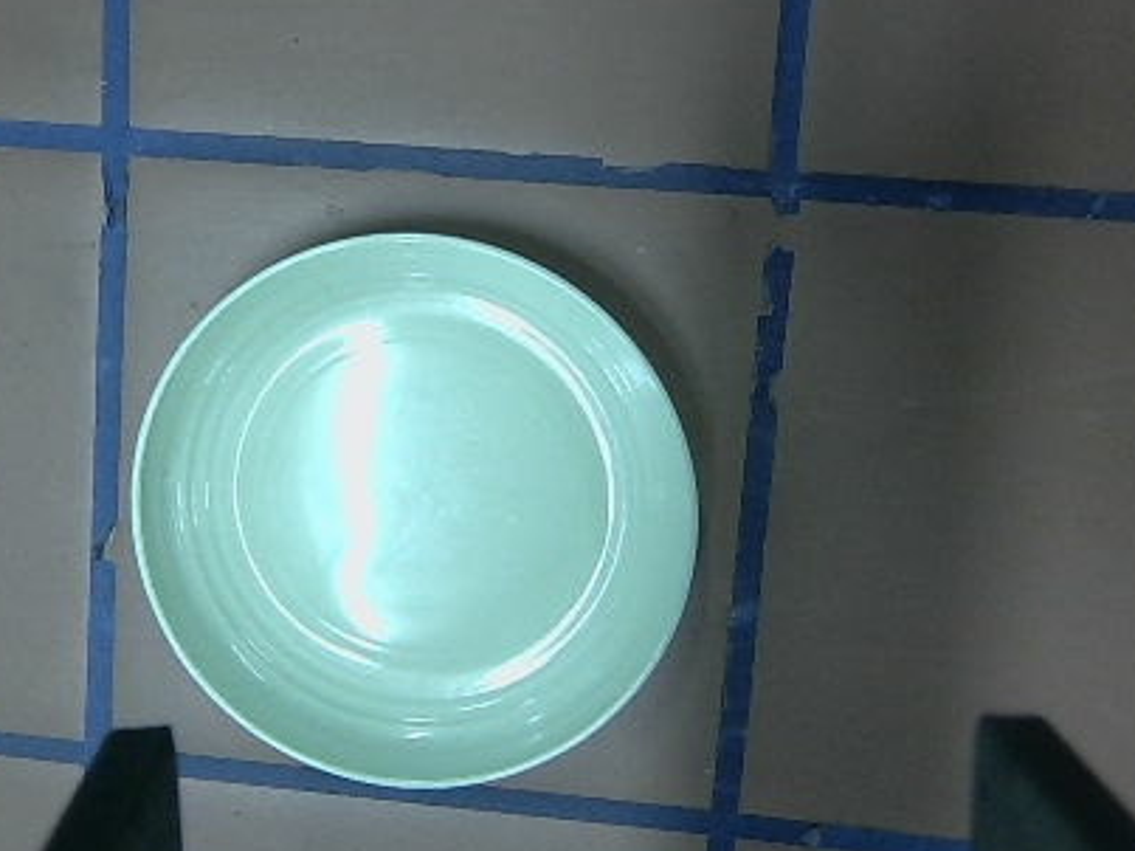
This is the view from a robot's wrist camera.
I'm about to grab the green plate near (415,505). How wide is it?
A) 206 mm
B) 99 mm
A) 206 mm
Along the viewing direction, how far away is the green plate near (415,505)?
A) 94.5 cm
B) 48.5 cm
B) 48.5 cm
